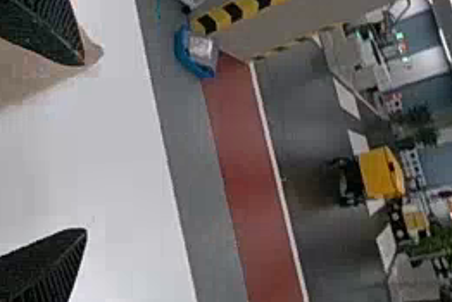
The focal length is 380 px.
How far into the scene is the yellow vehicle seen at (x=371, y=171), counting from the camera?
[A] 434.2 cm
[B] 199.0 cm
[A] 434.2 cm
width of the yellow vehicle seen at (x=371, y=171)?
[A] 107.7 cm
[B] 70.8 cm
[B] 70.8 cm
